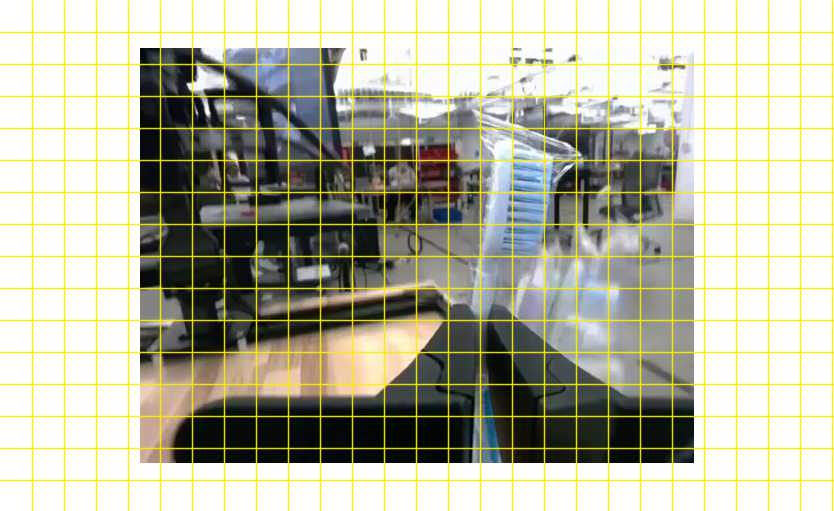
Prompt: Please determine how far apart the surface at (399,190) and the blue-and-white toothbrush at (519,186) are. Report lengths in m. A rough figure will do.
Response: ~6.0 m

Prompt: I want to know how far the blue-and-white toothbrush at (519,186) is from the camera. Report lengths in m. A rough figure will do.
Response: ~0.1 m

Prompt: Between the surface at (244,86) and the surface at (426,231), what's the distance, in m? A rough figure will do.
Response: ~5.7 m

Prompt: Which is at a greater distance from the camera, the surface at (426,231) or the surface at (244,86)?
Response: the surface at (426,231)

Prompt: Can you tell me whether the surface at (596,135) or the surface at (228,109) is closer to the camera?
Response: the surface at (228,109)

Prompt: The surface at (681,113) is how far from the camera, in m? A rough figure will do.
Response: ~4.9 m

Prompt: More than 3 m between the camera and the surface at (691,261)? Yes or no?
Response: yes

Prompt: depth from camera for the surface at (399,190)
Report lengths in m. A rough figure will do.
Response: ~6.0 m

